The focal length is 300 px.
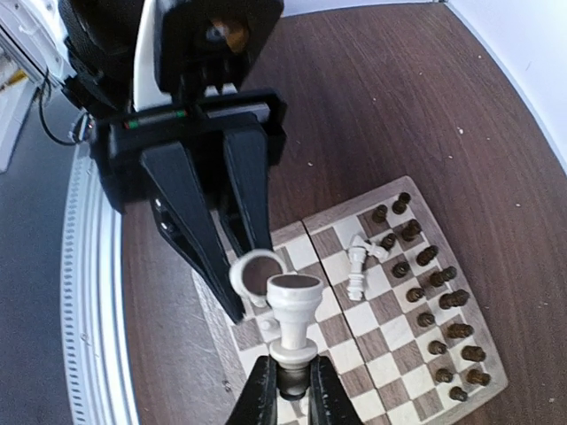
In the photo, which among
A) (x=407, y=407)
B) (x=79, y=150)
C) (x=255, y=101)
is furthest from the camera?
(x=79, y=150)

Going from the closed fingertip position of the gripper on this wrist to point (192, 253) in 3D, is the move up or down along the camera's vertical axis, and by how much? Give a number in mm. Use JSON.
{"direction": "up", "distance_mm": 34}

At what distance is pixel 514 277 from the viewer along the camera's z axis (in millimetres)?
306

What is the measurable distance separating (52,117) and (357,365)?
2.503 ft

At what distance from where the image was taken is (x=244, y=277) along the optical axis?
96 millimetres

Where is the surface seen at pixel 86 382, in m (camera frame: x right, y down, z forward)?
(-0.288, 0.245, 0.313)

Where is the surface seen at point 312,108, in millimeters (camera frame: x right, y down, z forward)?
(36, -152, 432)

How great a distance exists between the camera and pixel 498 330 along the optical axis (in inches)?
11.27

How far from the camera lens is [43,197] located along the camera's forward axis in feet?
1.448

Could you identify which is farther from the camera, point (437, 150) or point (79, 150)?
point (79, 150)

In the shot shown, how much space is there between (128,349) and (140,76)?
35.9 centimetres

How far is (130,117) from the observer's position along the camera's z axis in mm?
119

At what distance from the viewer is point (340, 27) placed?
503mm

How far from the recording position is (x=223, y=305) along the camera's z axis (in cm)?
11.8

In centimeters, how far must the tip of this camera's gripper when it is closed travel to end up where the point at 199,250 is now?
5.8

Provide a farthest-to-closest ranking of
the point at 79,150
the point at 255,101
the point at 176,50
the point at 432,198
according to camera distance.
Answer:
1. the point at 79,150
2. the point at 432,198
3. the point at 255,101
4. the point at 176,50

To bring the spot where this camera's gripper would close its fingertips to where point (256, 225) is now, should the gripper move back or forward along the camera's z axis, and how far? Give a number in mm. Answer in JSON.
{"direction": "forward", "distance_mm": 30}

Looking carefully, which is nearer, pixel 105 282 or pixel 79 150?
pixel 105 282

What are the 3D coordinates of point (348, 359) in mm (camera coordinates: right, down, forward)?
(62, 154, 281)

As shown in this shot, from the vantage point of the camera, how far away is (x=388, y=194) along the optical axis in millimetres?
342

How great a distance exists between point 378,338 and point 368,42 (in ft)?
1.587

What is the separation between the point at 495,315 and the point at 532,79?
42.2cm

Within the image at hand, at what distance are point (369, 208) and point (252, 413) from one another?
0.985 ft

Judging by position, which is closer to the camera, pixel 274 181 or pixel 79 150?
pixel 274 181

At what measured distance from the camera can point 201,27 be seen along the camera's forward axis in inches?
2.88

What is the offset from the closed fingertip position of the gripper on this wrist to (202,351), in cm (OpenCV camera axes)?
(-10.4, 11.4, 23.1)

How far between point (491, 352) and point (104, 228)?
543 millimetres
